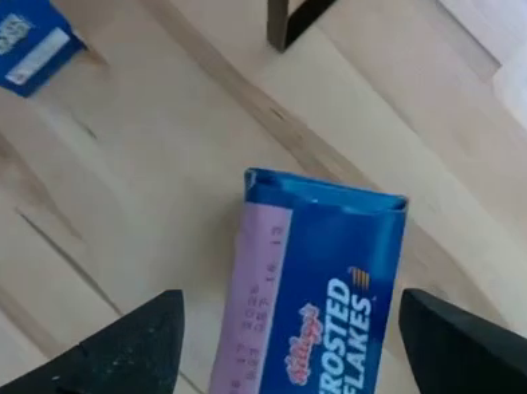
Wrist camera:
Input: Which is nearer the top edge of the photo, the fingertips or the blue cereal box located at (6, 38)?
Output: The blue cereal box located at (6, 38) is nearer the top of the photo than the fingertips.
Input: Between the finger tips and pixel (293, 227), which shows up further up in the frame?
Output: Pixel (293, 227) is further up in the frame.
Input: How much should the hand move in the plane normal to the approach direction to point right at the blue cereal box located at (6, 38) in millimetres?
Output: Roughly 113 millimeters to the left and 69 millimeters up.
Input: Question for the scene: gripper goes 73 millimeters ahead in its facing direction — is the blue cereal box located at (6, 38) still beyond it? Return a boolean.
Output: true
